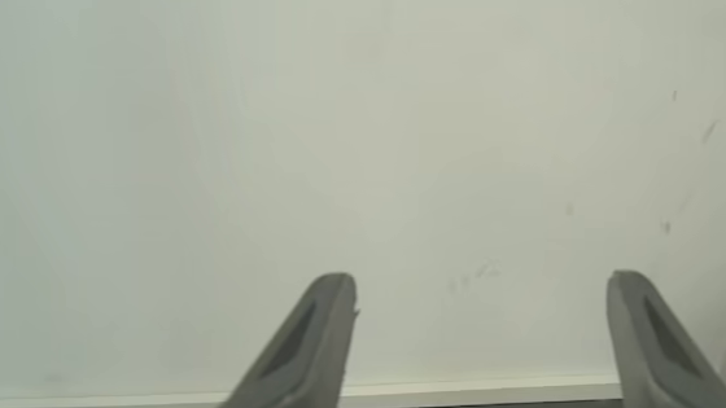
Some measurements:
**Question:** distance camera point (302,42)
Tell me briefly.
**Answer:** Close to 54.8cm.

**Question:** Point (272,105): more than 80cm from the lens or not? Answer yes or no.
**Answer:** No.

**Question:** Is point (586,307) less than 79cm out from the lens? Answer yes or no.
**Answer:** Yes.

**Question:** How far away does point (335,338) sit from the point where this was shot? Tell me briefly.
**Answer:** About 10.4cm.

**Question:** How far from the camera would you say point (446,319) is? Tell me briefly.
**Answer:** About 62.1cm.

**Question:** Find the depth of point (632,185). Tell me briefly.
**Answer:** Somewhere near 52.7cm.

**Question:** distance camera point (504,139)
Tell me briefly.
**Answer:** Depth: 53.9cm.

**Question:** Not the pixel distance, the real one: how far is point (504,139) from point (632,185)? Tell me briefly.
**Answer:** About 11.9cm.

